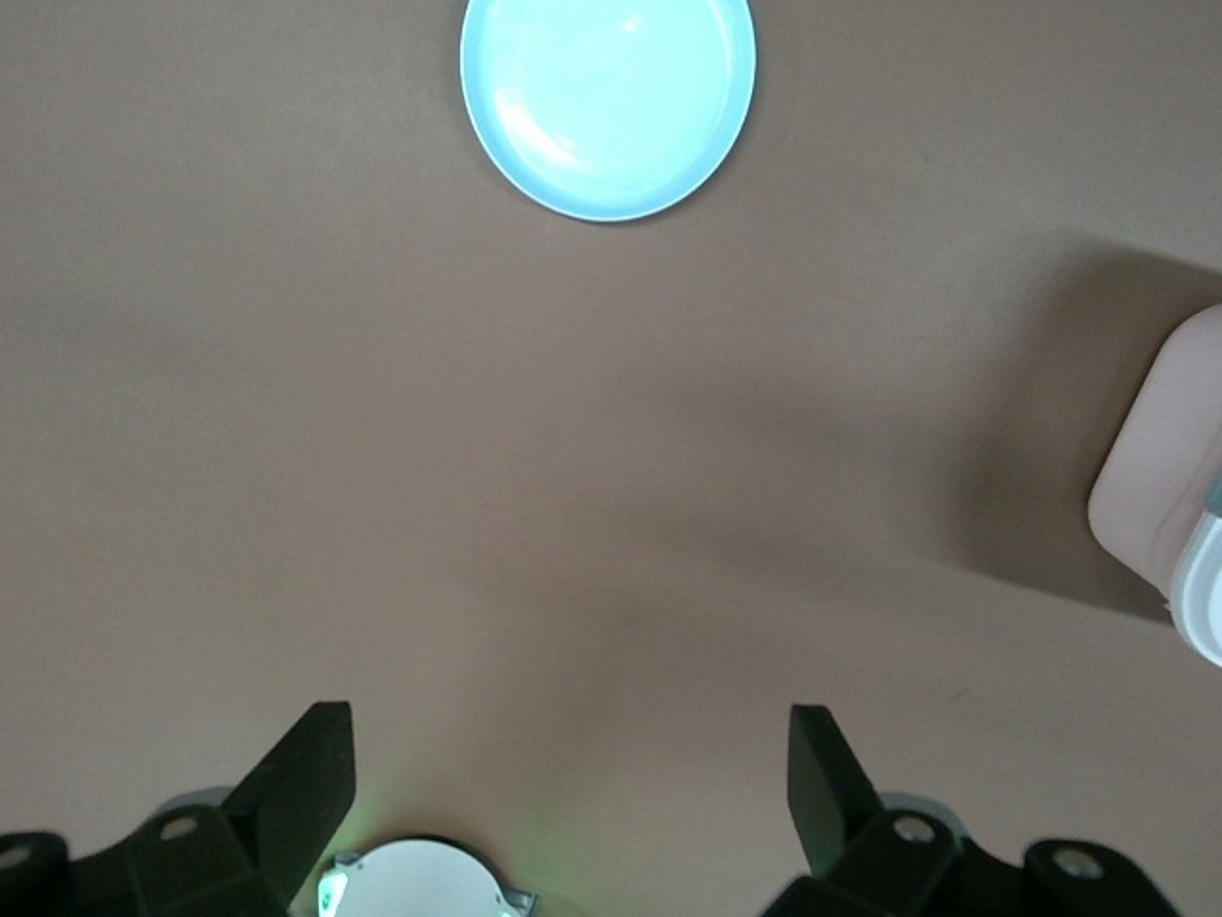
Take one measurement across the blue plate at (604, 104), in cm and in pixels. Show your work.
Real size: about 17.8 cm
Edge pixels: (468, 110), (745, 110)
Size in the image = 745 - 468 = 277 px
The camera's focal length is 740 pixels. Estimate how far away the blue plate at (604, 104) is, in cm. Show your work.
Distance = focal length * real size / size in the image = 740 * 17.8 / 277 = 47.6 cm
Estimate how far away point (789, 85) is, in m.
0.481
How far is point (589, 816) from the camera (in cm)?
65.2
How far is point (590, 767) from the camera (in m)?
0.636
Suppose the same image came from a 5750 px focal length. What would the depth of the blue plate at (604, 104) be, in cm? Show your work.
Distance = focal length * real size / size in the image = 5750 * 17.8 / 277 = 369.5 cm
